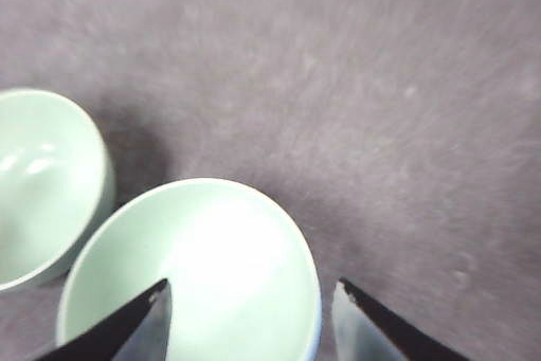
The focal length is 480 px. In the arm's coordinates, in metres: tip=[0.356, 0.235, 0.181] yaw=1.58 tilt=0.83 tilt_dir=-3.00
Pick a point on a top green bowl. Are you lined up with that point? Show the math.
Top green bowl: pixel (14, 181)
Where the gripper would land if it went straight down: (286, 352)
Gap right in the image ≈ -0.197 m
Gap up in the image ≈ 0.126 m
Image right, in the arm's axes = (cos(yaw), sin(yaw)) = (cos(1.58), sin(1.58)) = (-0.009, 1.000)
Image up, in the arm's axes = (-sin(yaw), cos(yaw)) = (-1.000, -0.009)
Move = gap right * image right + gap up * image up = -0.197 * (-0.009, 1.000) + 0.126 * (-1.000, -0.009) = (-0.124, -0.198) m
New position = tip + move = (0.356, 0.235) + (-0.124, -0.198) = (0.232, 0.037) m
Length of the move = sqrt((-0.124)^2 + (-0.198)^2) = 0.234 m
Lined up (within 0.02 m)? 0.234 >= 0.02, so no
